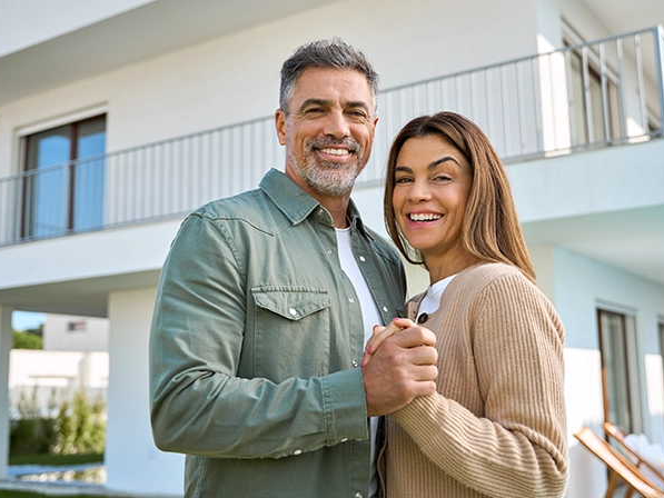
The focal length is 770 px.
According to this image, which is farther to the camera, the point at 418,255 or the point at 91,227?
the point at 91,227

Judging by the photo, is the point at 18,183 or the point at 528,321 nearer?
the point at 528,321

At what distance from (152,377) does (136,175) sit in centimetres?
902

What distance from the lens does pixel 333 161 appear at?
80.4 inches

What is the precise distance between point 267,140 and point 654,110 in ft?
19.8

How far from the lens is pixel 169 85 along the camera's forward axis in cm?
1022

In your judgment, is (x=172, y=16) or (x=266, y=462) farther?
(x=172, y=16)

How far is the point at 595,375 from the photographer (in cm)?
770

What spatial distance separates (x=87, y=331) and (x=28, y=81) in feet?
59.7

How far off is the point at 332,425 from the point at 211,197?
8.15m

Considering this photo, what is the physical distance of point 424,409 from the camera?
155 cm

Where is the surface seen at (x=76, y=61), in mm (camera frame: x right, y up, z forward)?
(-3427, 2510, 10345)

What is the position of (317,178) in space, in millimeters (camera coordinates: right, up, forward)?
(-38, 188, 2047)

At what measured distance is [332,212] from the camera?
6.95 ft

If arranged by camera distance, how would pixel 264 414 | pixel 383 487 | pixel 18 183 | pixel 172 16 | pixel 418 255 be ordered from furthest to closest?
pixel 18 183, pixel 172 16, pixel 418 255, pixel 383 487, pixel 264 414

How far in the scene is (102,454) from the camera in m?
15.0

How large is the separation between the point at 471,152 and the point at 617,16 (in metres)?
7.96

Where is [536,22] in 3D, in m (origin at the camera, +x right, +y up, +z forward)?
(1.96, 2.16, 7.35)

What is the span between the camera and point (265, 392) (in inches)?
61.5

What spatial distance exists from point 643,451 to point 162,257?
5231 millimetres

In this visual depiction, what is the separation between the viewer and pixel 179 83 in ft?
33.2

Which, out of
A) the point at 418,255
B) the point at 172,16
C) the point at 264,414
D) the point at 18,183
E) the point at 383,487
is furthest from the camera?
the point at 18,183

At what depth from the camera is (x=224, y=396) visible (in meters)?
1.53
